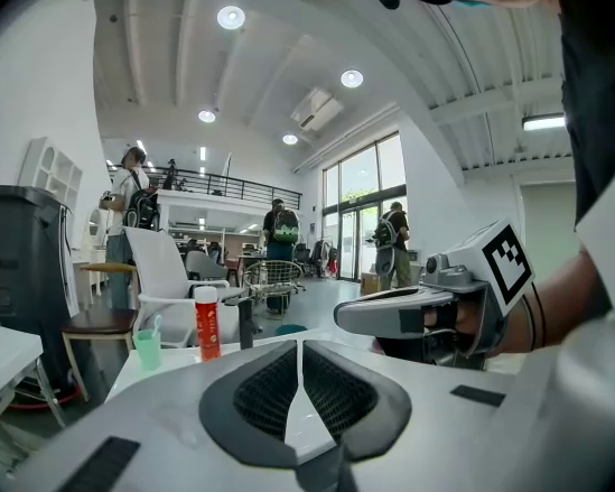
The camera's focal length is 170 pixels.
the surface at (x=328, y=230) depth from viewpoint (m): 6.06
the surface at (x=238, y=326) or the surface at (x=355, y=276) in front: surface at (x=238, y=326)
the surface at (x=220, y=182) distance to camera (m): 5.43
